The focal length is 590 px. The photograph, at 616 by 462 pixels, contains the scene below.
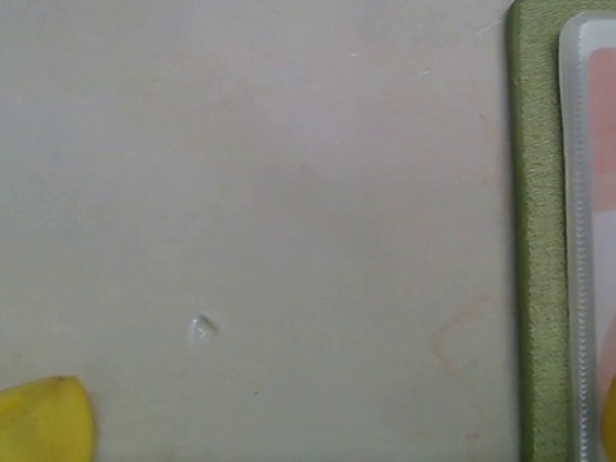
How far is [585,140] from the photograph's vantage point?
0.103 meters

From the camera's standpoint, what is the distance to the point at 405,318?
0.338 feet

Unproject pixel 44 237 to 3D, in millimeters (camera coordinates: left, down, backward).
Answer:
(44, 1, -102)

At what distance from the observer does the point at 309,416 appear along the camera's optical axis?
103 mm

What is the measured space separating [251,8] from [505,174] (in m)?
0.054

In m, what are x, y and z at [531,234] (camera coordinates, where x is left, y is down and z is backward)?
(-0.040, 0.001, -0.103)

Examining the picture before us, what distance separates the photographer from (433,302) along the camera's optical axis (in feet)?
0.339

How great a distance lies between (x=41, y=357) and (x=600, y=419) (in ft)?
0.314

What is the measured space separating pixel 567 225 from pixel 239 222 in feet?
0.191

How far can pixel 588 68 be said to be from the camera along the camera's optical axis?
104 mm

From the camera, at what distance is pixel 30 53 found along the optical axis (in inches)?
4.00

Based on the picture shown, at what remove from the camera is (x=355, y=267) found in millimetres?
103

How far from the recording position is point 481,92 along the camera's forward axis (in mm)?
103

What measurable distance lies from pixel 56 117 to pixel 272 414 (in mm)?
63

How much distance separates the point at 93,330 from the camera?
0.334ft

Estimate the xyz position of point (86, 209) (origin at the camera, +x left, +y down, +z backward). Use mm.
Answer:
(38, -4, -102)

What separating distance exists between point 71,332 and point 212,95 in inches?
1.83
